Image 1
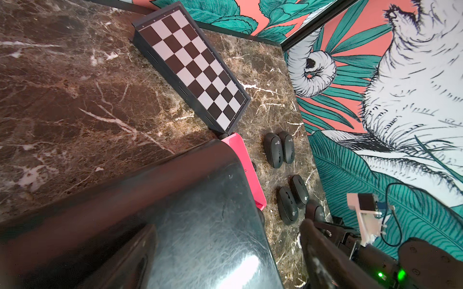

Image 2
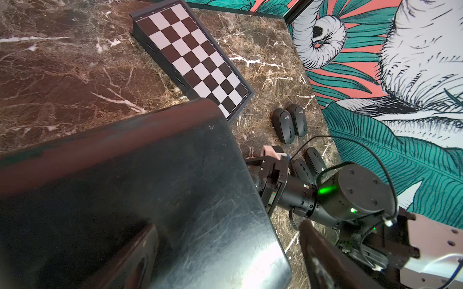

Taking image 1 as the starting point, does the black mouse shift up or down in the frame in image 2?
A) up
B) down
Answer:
A
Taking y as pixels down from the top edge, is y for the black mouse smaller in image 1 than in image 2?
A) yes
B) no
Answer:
B
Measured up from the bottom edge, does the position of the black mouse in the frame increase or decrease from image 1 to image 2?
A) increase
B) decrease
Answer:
A
